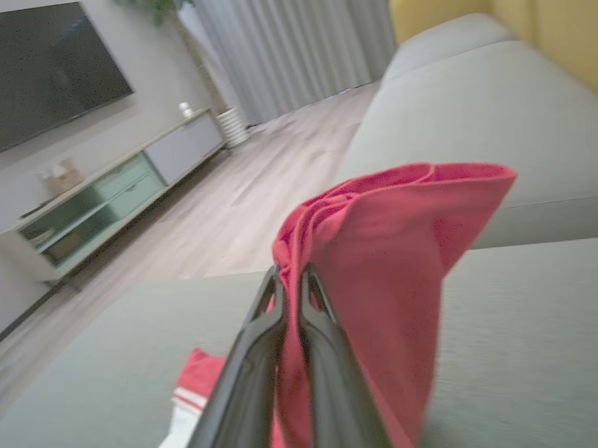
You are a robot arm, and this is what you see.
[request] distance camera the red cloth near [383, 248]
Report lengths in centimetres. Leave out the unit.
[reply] 12.5
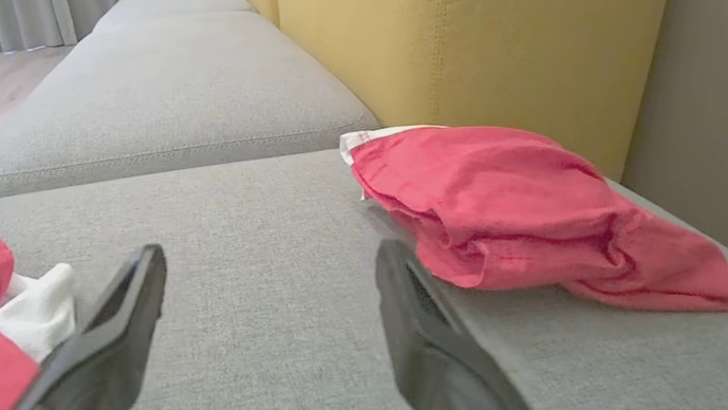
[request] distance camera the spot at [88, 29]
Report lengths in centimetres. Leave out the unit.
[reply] 318.1
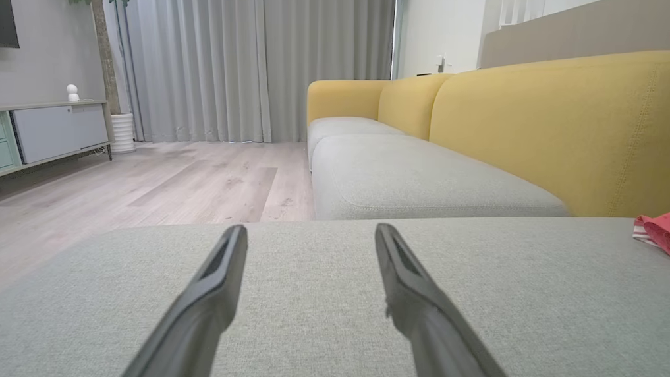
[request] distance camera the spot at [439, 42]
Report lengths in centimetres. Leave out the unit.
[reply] 240.2
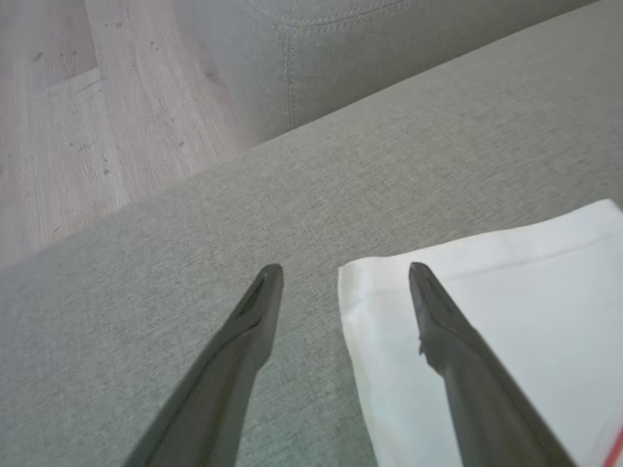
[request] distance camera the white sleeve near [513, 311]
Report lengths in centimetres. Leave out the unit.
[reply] 12.4
